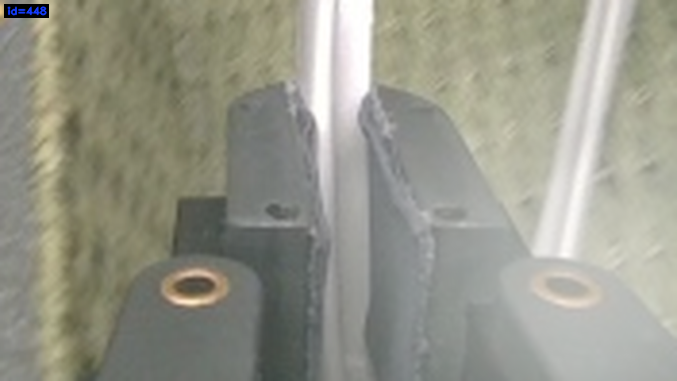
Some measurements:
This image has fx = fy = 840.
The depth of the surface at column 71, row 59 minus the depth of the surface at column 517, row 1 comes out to -113 mm.
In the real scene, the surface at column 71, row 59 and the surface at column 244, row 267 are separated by 119 mm, point to point.
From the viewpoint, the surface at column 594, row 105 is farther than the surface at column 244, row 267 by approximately 192 mm.
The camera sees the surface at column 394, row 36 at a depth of 293 mm.
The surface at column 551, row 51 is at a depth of 281 mm.
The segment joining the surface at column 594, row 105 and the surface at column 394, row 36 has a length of 70 mm.
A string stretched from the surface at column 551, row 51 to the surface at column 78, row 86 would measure 165 mm.
